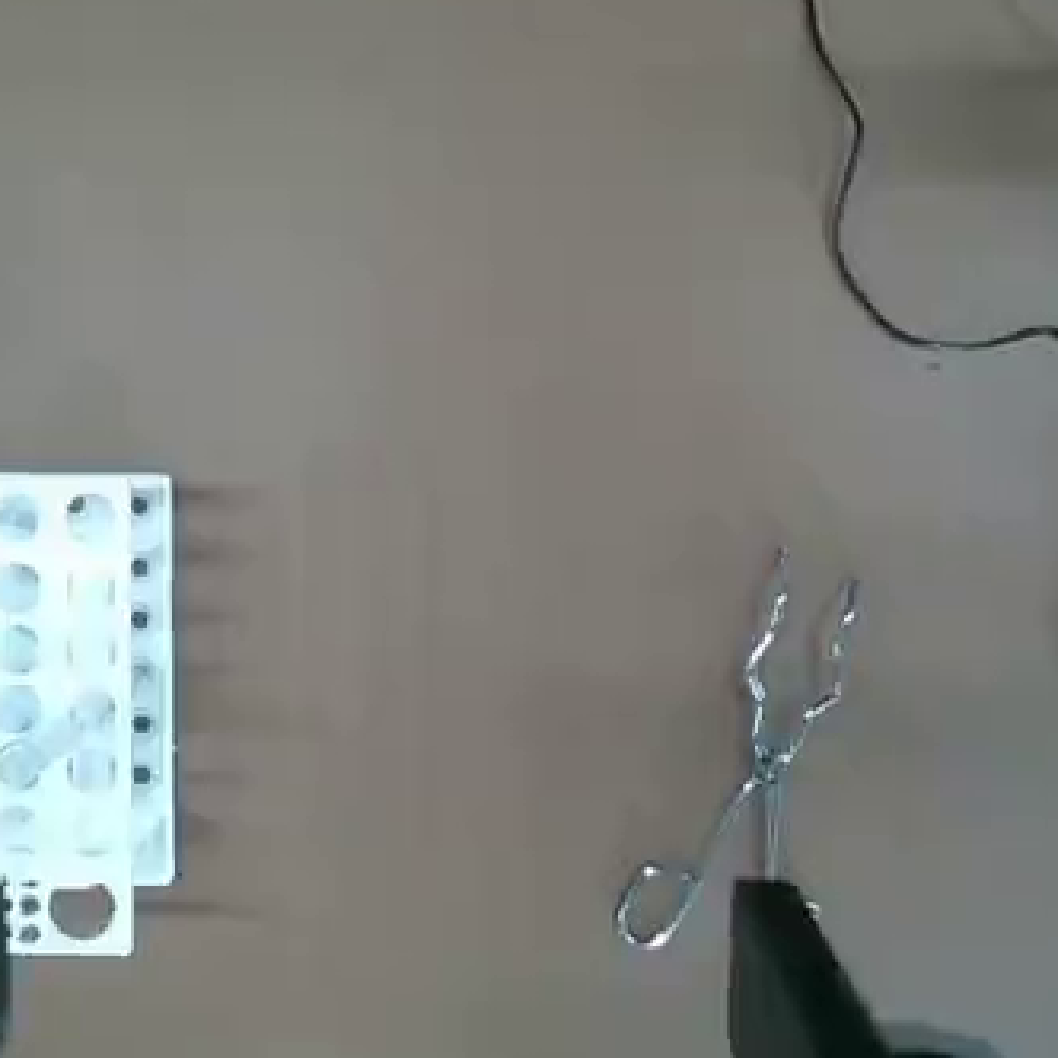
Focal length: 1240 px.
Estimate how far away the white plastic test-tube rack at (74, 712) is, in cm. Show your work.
True size: about 22.3 cm
Edge pixels: (70, 473), (70, 954)
Size in the image = 954 - 473 = 481 px
Depth = focal length * true size / size in the image = 1240 * 22.3 / 481 = 57.5 cm
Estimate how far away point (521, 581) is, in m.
0.662
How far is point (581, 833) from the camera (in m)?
0.668
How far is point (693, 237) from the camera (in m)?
0.655
